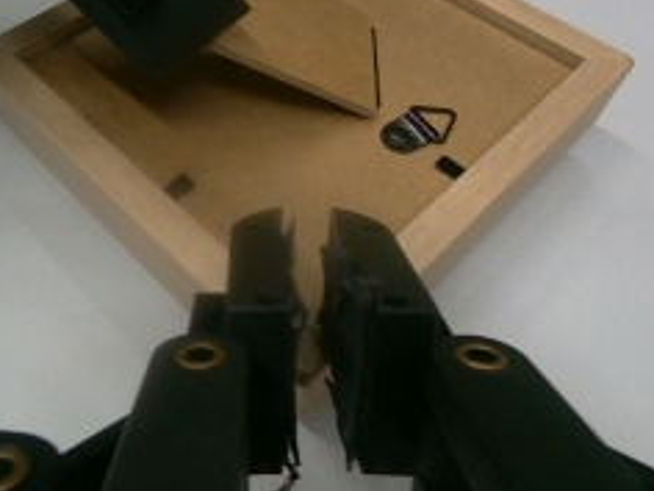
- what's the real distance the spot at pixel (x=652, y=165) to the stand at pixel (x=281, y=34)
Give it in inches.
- I'd say 4.6 inches.
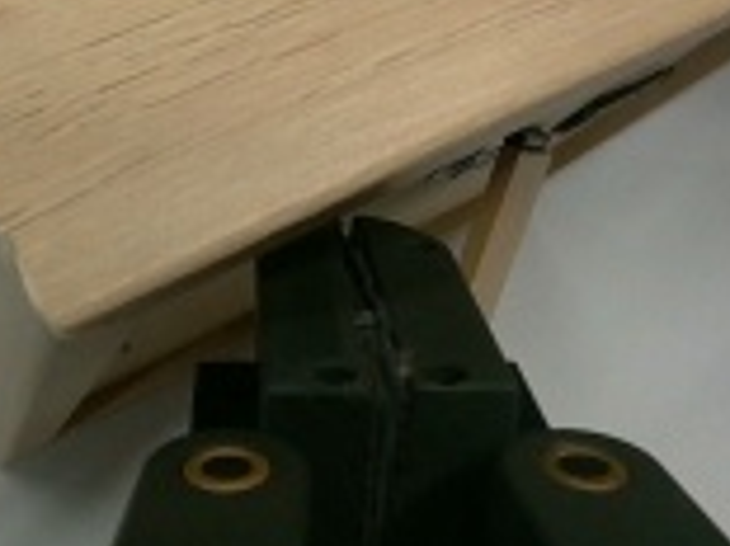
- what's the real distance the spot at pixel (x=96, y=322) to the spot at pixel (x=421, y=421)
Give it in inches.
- I'd say 1.0 inches.
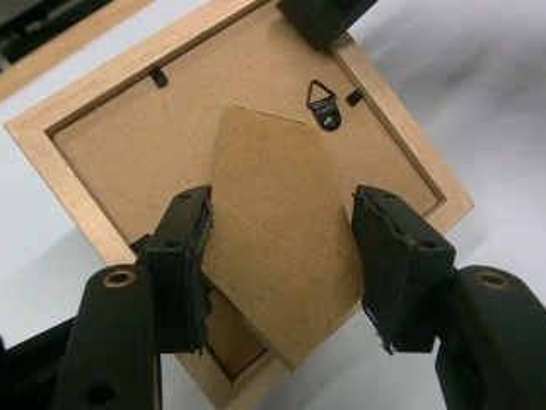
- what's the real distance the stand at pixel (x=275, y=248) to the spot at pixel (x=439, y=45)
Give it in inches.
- I'd say 8.1 inches.
